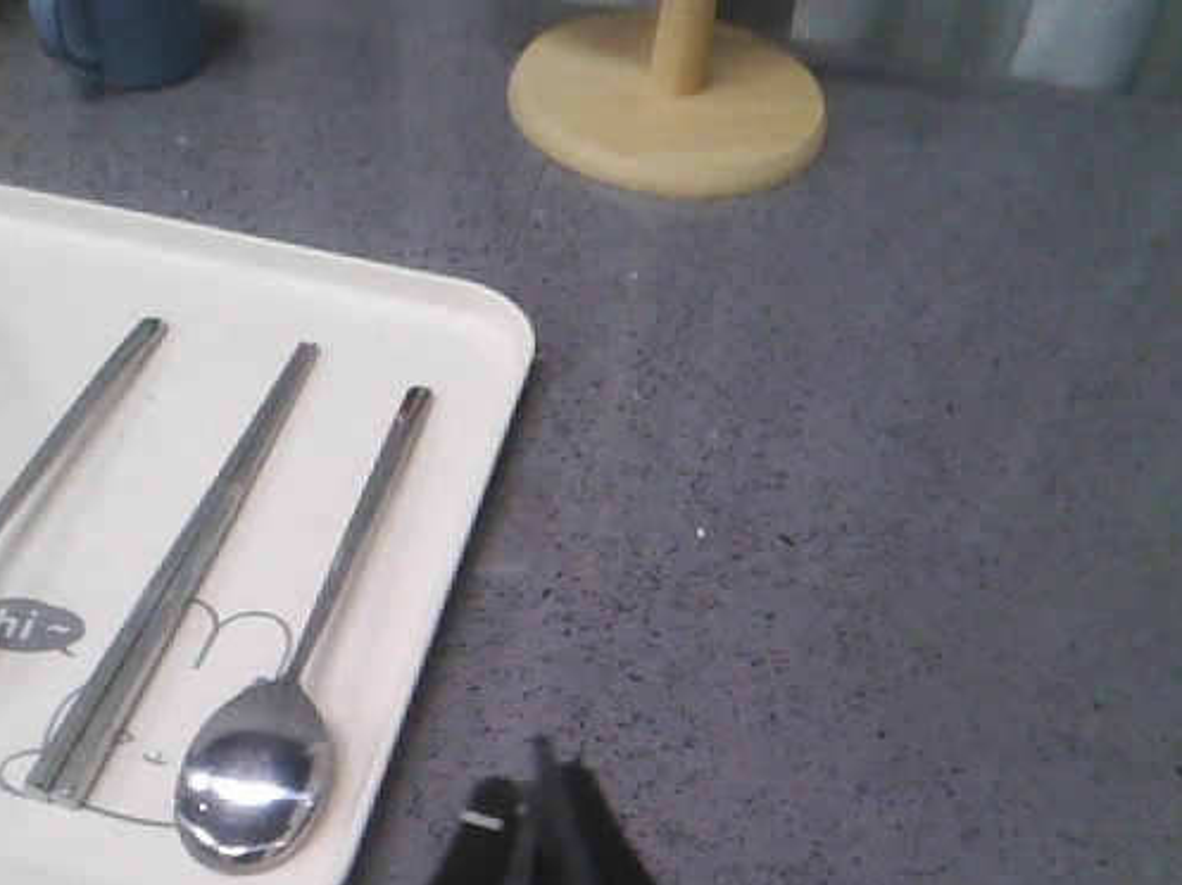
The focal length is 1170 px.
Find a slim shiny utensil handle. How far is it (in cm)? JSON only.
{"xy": [65, 771], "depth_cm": 29.6}
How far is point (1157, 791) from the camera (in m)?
0.32
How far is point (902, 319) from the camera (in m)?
0.46
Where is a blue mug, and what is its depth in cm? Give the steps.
Position in the image: (112, 41)
Opposite edges: (41, 44), (210, 44)
Size in pixels = 210 − 41 = 169 px
True size ≈ 7.6 cm
Depth = focal length × true size ÷ size in pixels = 1170 × 7.6 ÷ 169 = 52.6 cm
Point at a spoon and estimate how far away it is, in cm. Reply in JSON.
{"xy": [255, 771], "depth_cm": 29.3}
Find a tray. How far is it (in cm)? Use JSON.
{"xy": [34, 279], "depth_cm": 43.4}
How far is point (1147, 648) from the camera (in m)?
0.36
